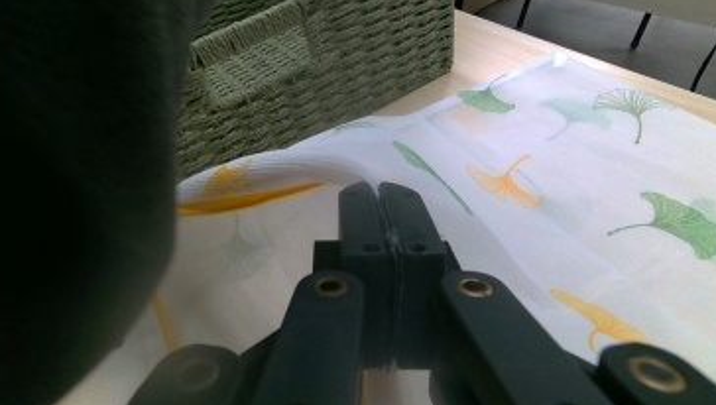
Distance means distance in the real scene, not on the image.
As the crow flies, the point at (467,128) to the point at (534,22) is 166.3 cm.
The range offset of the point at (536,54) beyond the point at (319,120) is 6.4 cm.
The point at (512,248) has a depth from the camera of 28.0 cm.
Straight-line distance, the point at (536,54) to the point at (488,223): 22.4 cm.
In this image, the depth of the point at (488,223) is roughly 29.6 cm.
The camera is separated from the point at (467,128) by 36.5 cm.
